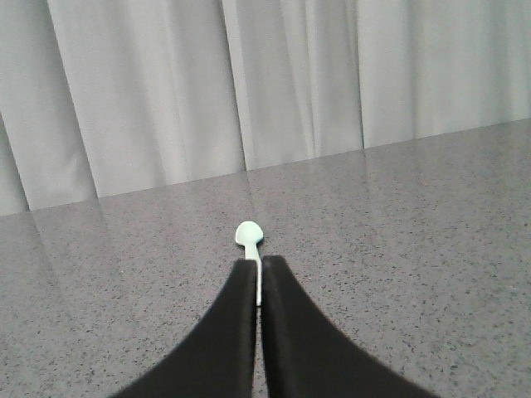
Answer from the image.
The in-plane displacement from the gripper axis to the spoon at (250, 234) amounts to 0.2 cm left and 15.4 cm down.
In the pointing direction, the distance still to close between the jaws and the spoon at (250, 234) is 30.8 cm.
